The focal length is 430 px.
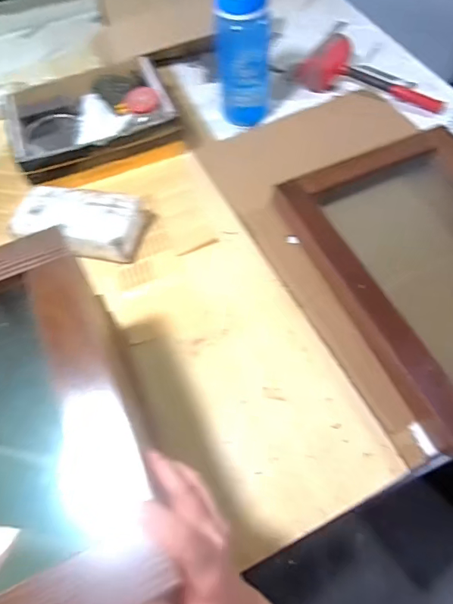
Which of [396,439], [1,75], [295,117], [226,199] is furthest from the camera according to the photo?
[1,75]

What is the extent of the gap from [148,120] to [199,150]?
11.7 centimetres

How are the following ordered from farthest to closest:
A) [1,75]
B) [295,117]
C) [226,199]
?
[1,75], [295,117], [226,199]

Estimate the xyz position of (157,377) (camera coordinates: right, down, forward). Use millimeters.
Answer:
(-98, 106, 618)

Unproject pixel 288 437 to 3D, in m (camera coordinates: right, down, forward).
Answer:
(0.081, 0.175, 0.569)

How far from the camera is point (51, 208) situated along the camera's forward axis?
2.381 ft

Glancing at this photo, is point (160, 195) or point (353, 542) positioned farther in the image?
point (353, 542)

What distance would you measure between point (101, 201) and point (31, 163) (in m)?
0.154

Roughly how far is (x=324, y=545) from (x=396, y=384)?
0.876m

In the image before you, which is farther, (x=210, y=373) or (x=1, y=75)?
(x=1, y=75)

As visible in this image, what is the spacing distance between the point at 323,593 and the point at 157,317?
3.308 feet

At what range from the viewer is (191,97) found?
0.987 m

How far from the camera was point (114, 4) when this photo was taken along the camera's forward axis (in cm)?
97.5

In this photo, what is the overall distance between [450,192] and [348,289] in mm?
278

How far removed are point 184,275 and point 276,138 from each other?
0.386 m

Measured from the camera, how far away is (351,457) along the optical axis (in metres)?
0.548

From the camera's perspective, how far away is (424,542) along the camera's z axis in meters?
1.249

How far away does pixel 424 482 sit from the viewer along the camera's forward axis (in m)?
1.275

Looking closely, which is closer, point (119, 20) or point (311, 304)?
point (311, 304)

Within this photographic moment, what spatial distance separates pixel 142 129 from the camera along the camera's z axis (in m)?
0.786

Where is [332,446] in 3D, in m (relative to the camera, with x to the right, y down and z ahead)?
(0.133, 0.182, 0.556)

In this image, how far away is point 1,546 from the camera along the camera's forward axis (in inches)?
12.01

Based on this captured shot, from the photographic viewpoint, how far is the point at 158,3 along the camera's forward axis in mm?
1021
